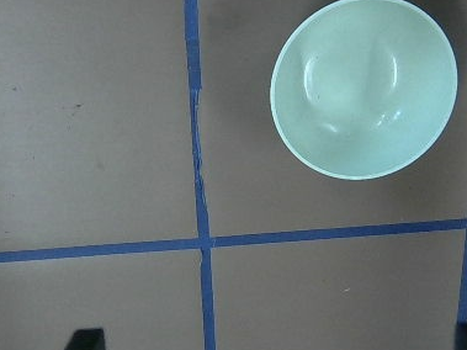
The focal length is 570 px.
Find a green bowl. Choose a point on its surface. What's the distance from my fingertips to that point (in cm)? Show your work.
Where the fingertips would meet: at (276, 338), depth ≈ 16.0 cm
Green bowl: at (364, 75), depth ≈ 45.8 cm
Ahead = object depth − fingertip depth = 45.8 − 16.0 = 29.8 cm
Right of the fingertips ≈ 9.2 cm
Down from the fingertips ≈ -10.3 cm
Total distance = √(ahead² + right² + down²) = √(29.8² + 9.2² + (-10.3)²) = 32.8 cm
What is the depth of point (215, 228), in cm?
50.1
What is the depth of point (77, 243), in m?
0.50
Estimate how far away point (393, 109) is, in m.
0.46
